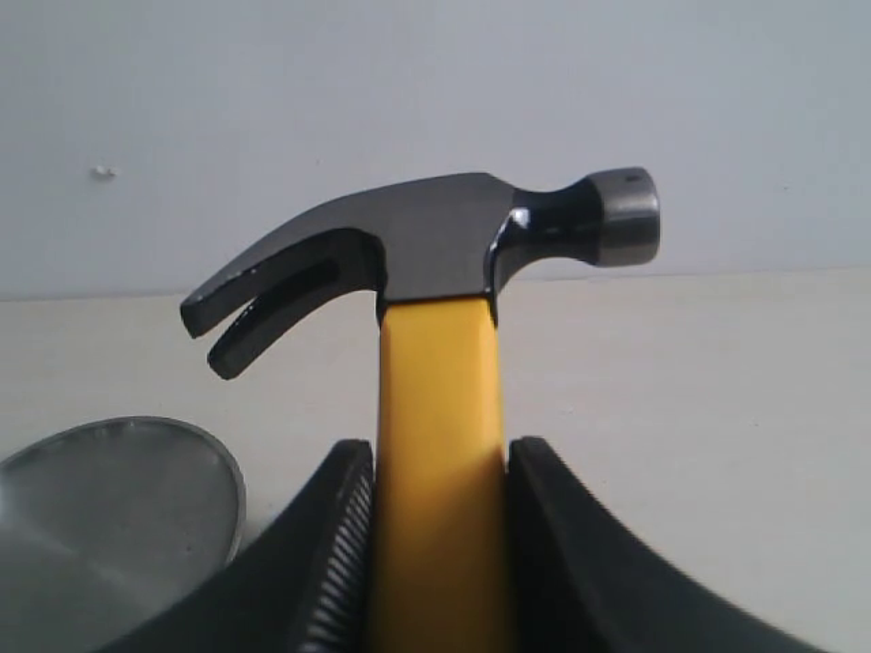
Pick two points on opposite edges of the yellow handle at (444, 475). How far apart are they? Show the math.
Real span ~ 1.9 cm
Edges: (376, 475), (504, 475)
Span in the image = 504 - 376 = 128 px
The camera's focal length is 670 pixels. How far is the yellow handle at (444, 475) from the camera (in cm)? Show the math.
Depth = focal length * real span / span in the image = 670 * 1.9 / 128 = 9.9 cm
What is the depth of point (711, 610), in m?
0.067
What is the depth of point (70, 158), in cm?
56.8
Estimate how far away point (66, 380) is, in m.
0.565
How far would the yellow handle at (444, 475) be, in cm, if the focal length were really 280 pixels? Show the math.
Depth = focal length * real span / span in the image = 280 * 1.9 / 128 = 4.2 cm
